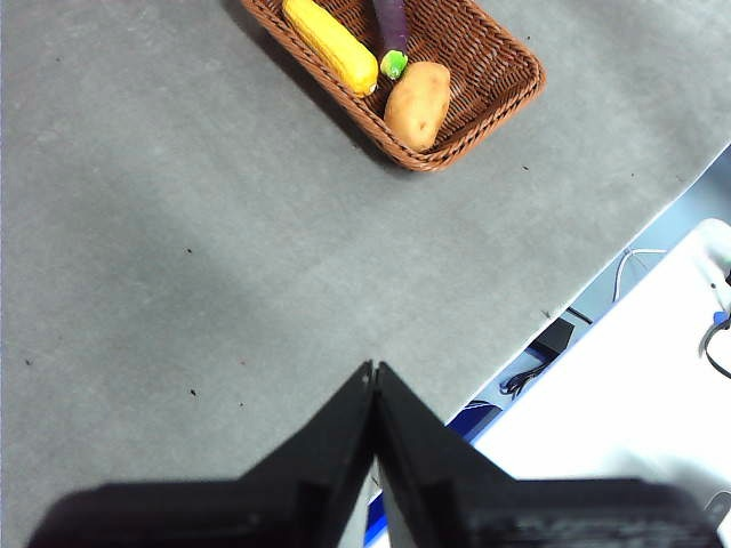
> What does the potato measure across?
~5.4 centimeters
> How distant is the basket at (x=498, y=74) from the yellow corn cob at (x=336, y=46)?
~16.6 centimeters
